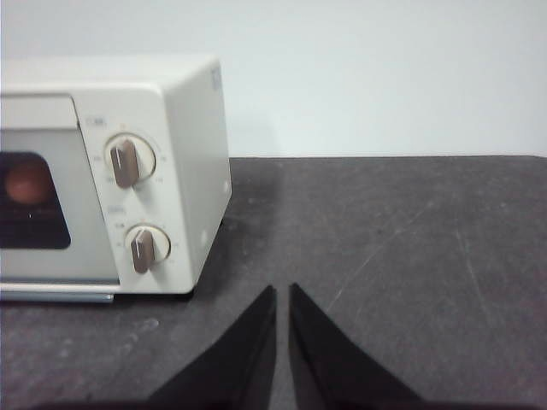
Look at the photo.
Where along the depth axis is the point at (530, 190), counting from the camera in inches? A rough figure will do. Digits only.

23

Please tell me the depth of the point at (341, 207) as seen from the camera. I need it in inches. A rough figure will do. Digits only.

21

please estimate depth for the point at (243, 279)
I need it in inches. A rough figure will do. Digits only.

16

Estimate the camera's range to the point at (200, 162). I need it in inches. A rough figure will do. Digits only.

14

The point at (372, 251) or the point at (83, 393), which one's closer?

point at (83, 393)

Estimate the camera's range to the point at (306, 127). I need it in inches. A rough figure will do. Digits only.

28

